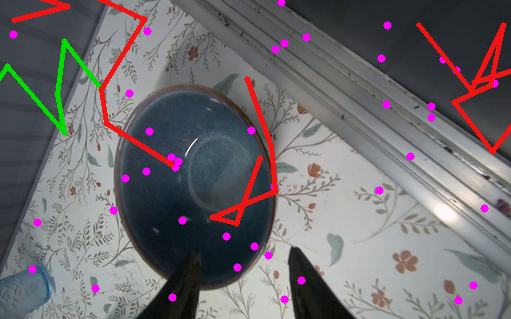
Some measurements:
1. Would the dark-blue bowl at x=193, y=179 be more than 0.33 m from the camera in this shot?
no
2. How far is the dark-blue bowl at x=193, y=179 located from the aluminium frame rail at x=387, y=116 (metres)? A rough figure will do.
0.20
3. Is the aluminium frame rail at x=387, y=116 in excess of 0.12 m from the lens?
yes
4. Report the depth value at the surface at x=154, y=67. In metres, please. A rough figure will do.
0.22
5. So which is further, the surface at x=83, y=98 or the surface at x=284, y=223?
surface at x=83, y=98
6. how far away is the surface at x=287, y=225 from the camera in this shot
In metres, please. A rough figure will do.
0.17
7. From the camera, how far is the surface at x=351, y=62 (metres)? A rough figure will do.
0.18
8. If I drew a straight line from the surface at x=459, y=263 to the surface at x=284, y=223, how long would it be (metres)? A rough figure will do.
0.13
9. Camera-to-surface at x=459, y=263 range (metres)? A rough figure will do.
0.13
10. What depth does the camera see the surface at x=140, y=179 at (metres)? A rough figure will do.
0.17
